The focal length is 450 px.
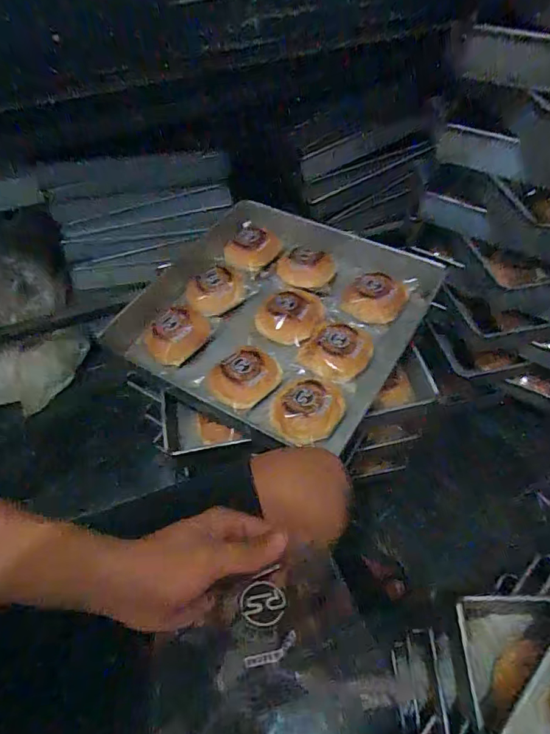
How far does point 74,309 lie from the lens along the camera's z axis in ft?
3.559

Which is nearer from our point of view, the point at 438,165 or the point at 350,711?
the point at 350,711

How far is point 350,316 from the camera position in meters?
0.733

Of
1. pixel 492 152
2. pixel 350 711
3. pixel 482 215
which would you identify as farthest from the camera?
pixel 482 215

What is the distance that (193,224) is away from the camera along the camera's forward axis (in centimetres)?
100.4

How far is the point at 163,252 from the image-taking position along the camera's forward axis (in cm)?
106.2

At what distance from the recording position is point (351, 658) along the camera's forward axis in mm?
642

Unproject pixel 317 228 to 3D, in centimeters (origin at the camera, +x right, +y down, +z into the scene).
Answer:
(7.6, -24.8, 80.5)

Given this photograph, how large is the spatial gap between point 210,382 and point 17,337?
2.248 ft

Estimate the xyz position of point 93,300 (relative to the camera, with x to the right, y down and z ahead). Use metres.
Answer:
(-0.438, -0.159, 1.083)

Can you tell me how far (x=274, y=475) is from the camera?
0.449 metres

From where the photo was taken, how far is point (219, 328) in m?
0.729

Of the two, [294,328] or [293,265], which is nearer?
[294,328]

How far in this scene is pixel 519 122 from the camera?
66.8cm

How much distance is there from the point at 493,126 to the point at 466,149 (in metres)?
0.047

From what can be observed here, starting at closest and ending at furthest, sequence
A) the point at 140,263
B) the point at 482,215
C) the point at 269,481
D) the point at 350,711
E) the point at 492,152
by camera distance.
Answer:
the point at 269,481
the point at 350,711
the point at 492,152
the point at 482,215
the point at 140,263

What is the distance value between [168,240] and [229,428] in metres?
0.555

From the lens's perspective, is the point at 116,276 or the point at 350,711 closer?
the point at 350,711

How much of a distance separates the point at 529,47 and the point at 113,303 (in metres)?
0.916

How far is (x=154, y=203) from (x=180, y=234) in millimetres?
106

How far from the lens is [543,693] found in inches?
15.73

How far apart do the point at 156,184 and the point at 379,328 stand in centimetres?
53.6

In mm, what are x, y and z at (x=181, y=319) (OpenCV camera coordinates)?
(-147, -74, 707)
